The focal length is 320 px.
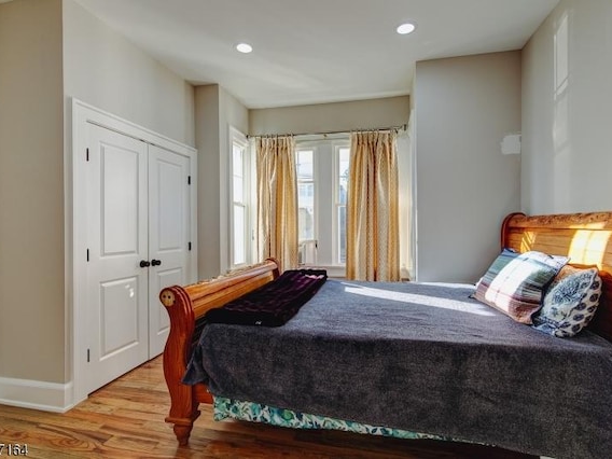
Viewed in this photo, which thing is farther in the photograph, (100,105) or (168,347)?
(100,105)

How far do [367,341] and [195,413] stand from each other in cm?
108

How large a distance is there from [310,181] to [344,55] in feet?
5.43

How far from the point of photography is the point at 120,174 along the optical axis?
8.89 feet

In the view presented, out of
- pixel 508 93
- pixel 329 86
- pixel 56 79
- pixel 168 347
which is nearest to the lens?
pixel 168 347

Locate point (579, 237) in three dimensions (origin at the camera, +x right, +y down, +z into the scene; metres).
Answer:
(1.62, 0.05, 1.85)

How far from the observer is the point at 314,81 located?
11.7ft

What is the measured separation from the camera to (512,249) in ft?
8.67

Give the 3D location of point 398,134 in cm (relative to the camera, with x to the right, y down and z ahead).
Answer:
(113, -117, 388)

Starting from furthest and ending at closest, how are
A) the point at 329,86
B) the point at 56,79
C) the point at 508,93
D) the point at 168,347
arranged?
the point at 329,86
the point at 508,93
the point at 56,79
the point at 168,347

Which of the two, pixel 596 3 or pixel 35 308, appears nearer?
pixel 596 3

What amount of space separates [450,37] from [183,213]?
3063 millimetres

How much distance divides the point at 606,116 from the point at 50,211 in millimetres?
3585

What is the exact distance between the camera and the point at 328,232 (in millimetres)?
4251

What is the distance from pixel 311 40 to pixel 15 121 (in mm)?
2332

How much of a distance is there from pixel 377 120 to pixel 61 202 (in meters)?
3.35

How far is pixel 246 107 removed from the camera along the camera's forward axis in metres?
4.32

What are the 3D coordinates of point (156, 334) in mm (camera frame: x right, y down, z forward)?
(-1448, 1023, 3165)

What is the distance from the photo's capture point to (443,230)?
10.0 ft

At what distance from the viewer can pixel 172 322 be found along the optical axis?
1768 millimetres

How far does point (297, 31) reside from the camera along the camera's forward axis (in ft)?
8.75

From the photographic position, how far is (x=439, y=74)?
307 cm
